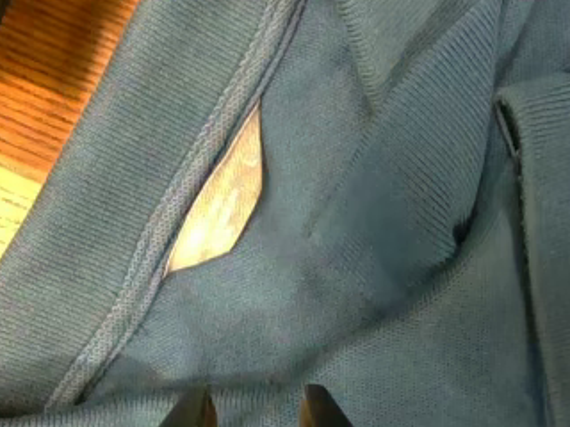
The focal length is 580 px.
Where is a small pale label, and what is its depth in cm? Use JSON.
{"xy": [223, 205], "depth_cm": 15.2}
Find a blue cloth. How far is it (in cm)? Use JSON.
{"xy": [529, 260], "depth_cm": 15.1}
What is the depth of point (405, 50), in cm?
14.0
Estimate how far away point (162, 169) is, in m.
0.149
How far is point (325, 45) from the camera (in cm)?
15.1
